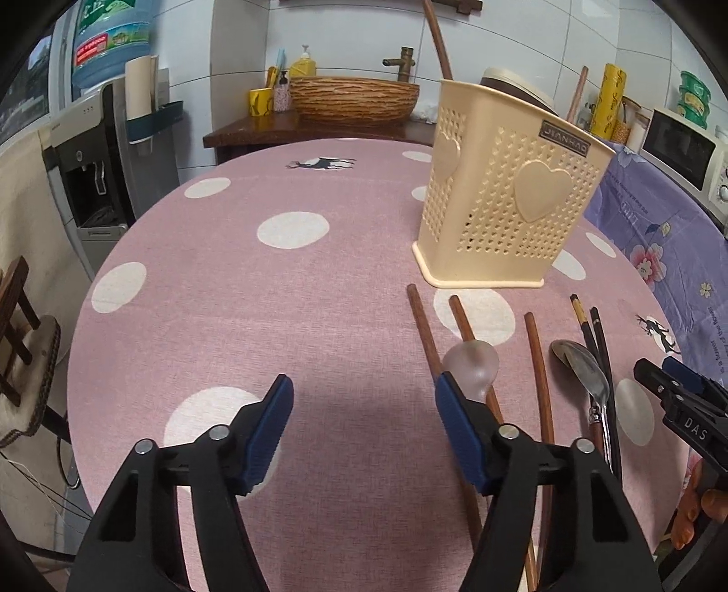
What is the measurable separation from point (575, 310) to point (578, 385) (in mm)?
91

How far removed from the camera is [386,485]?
117mm

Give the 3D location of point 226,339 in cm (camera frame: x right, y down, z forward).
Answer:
(-9.0, 2.2, 16.6)

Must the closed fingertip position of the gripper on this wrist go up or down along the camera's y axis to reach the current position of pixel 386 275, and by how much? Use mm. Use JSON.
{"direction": "up", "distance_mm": 59}

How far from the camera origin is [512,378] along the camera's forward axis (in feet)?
0.54

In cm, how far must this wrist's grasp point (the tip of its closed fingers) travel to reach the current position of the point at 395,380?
3.5

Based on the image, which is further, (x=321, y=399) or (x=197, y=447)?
(x=321, y=399)

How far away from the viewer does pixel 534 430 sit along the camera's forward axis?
139mm

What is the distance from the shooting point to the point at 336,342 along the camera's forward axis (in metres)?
0.17

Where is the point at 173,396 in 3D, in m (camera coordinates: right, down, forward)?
(-0.115, 0.054, 0.133)

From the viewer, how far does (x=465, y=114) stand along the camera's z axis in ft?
0.42

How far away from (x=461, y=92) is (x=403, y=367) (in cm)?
17.4

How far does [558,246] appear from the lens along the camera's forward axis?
200mm

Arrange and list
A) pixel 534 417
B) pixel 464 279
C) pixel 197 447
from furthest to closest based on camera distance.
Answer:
pixel 464 279
pixel 534 417
pixel 197 447

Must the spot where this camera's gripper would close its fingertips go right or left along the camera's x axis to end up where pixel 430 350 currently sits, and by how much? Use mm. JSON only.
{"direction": "right", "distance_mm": 42}

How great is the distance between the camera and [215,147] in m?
0.59

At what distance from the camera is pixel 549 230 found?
18.7 cm

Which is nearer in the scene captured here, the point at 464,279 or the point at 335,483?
the point at 335,483

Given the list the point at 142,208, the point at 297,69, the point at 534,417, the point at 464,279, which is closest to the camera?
the point at 534,417

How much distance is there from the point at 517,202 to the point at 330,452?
194 mm

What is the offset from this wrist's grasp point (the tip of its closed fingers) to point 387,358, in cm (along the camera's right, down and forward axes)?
(1.4, -0.3, 3.9)

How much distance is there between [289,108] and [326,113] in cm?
31.8

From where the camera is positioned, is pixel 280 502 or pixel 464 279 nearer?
pixel 280 502

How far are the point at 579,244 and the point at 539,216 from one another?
0.25 metres

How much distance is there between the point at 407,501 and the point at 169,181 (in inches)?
39.08

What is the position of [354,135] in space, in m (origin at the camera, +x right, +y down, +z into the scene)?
(-0.025, -0.407, 0.578)

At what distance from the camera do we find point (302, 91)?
554mm
